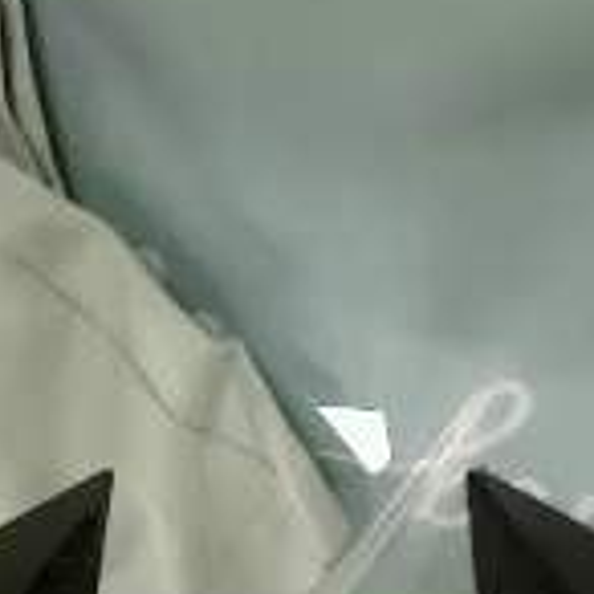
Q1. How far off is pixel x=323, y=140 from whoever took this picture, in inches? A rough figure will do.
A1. 8 in

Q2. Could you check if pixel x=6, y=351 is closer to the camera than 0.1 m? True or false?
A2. false

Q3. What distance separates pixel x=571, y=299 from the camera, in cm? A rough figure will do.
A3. 18 cm

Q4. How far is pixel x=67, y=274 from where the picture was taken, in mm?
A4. 252 mm

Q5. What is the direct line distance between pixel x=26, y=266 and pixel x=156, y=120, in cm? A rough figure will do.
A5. 7 cm

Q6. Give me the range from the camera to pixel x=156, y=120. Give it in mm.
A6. 211 mm

